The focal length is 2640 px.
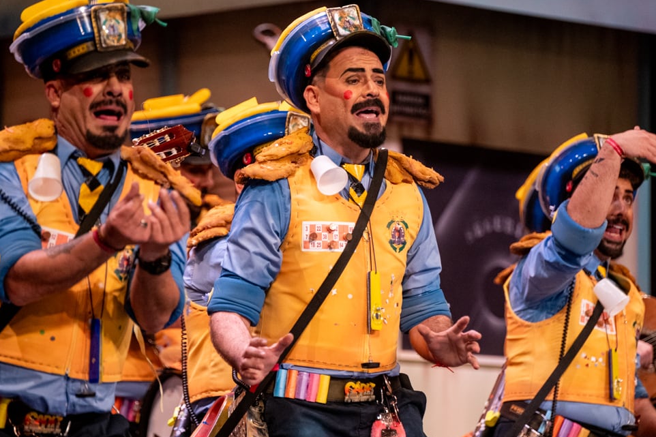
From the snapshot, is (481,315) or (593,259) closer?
(593,259)

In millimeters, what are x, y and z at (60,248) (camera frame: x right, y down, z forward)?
(-803, 90, 7940)

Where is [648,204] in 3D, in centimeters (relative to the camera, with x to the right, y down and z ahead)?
(262, -11, 2153)

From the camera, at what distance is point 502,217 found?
2085 cm

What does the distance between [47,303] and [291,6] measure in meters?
11.2

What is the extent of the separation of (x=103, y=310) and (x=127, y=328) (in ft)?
0.78

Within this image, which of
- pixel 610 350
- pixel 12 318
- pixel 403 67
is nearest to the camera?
pixel 12 318

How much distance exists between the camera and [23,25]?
8.82 meters

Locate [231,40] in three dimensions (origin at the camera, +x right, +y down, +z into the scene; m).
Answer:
(-0.74, -1.36, 20.14)

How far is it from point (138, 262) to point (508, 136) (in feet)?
42.1

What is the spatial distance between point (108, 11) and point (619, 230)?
4.87 meters

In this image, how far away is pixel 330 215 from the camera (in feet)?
30.1

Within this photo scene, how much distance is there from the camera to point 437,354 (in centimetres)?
912

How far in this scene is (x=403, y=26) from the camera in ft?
64.3

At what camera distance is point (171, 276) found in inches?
336

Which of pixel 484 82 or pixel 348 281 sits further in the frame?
pixel 484 82

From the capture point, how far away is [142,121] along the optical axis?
48.6 ft

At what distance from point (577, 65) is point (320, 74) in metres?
12.1

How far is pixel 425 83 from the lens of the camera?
20051 mm

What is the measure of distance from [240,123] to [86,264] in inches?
185

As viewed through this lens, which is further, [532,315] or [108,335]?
[532,315]

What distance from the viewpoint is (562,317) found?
40.9 ft

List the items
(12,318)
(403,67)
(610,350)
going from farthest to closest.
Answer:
(403,67)
(610,350)
(12,318)
